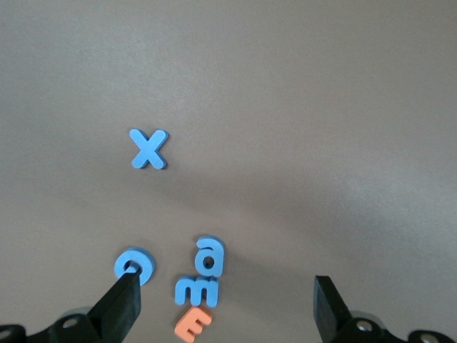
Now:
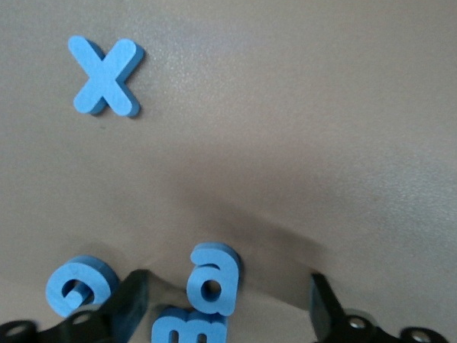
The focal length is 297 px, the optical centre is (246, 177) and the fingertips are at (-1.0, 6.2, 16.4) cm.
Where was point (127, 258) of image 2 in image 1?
[160, 247]
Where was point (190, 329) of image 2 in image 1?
[197, 286]
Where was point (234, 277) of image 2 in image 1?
[221, 254]
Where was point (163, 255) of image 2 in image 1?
[181, 244]
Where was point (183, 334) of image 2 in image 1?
[193, 289]
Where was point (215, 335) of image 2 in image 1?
[211, 289]
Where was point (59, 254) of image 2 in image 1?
[121, 246]
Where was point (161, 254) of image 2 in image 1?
[180, 243]
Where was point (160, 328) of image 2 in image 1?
[180, 286]
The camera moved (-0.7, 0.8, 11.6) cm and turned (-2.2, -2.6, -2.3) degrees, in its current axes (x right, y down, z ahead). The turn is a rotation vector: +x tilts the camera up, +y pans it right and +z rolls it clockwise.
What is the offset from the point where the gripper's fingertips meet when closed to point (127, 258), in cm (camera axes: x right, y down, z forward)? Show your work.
Match in image 1: (160, 247)
Lens distortion: small
With the camera's turn undone = (160, 247) rotated by (2.2, 2.6, 2.3) degrees = (173, 231)
Disparity in x = 173 - 127 = 46 px
Pixels from centre = 173 - 246 = -73 px
Depth = (focal length · move right - pixels from centre · move ahead) / disparity = (297 · (-0.7) - (-73) · 11.6) / 46 = (-207.9 - (-846.8)) / 46 = 638.9 / 46 = 13.9 cm
Right of the camera = (x - centre x) · depth / focal length = (127 - 246) · 13.9 / 297 = -5.6 cm
Down from the camera = (y - centre y) · depth / focal length = (258 - 177) · 13.9 / 297 = 3.8 cm
Offset = (right, down, depth) - fingertips = (-5.6, 3.8, 13.9) - (-1.0, 6.2, 16.4) = (-4.6, -2.4, -2.5) cm
Between the fingers? no
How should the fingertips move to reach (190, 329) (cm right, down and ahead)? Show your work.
Match in image 1: (197, 286)
Lens distortion: small
With the camera's turn undone = (197, 286) rotated by (2.2, 2.6, 2.3) degrees = (207, 271)
Disparity in y = 271 - 329 = -58 px
Pixels from centre = 271 - 177 = 94 px
Depth = (focal length · move down - pixels from centre · move ahead) / disparity = (297 · 0.8 - 94 · 11.6) / (-58) = (237.6 - 1090.4) / (-58) = -852.8 / (-58) = 14.7 cm
Right of the camera = (x - centre x) · depth / focal length = (190 - 246) · 14.7 / 297 = -2.8 cm
Down from the camera = (y - centre y) · depth / focal length = (329 - 177) · 14.7 / 297 = 7.5 cm
Offset = (right, down, depth) - fingertips = (-2.8, 7.5, 14.7) - (-1.0, 6.2, 16.4) = (-1.8, 1.3, -1.7) cm
Between the fingers? maybe
